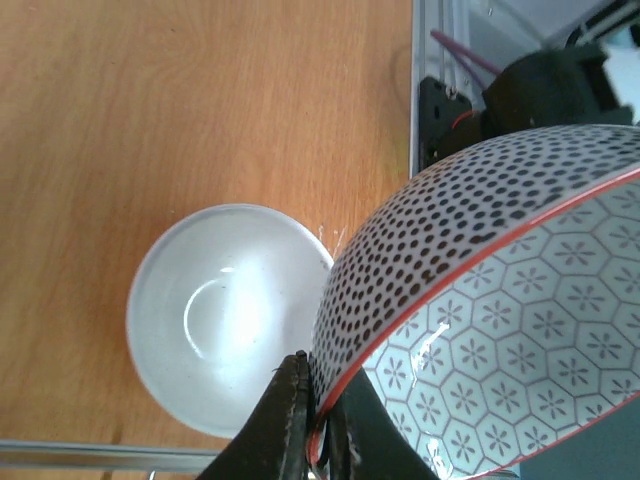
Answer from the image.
From the viewpoint of this photo, the spot at pixel <351, 416> is 62 mm away.
The distance from the spot at pixel <46, 48> to the spot at pixel <441, 441> is 293 mm.
The segment joining the spot at pixel <154, 374> and the spot at pixel <312, 225> has a length of 159 mm.
